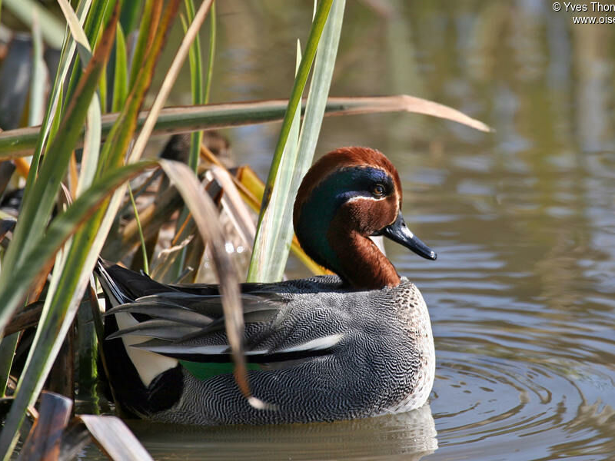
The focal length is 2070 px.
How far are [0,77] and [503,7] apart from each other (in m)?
12.5

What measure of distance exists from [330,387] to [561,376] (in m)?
1.38

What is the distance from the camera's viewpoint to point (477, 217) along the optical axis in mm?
13794

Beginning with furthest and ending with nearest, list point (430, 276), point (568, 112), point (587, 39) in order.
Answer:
point (587, 39) > point (568, 112) > point (430, 276)

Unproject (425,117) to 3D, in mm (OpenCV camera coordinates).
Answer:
(1108, -1065, 19419)

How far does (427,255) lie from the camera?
908 cm

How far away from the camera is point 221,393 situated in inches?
309

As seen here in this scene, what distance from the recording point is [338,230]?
27.9 ft

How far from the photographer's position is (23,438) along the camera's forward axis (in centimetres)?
690

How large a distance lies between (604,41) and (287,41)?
407 cm

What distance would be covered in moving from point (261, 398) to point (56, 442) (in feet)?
9.01

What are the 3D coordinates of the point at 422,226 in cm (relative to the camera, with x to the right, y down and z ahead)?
(75, -3, 1351)

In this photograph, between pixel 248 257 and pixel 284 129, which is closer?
pixel 284 129

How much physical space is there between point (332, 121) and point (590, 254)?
264 inches

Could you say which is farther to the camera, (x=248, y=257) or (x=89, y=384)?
(x=248, y=257)

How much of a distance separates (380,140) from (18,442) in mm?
10550

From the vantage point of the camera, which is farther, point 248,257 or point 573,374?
point 248,257

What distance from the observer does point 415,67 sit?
70.6ft

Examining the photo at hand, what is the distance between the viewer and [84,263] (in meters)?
5.10

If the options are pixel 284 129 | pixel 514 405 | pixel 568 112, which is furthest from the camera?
pixel 568 112

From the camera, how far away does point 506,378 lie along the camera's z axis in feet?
29.2

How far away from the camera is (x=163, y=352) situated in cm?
759

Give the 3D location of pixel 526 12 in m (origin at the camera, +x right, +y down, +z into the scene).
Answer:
(2.83, -2.82, 26.71)
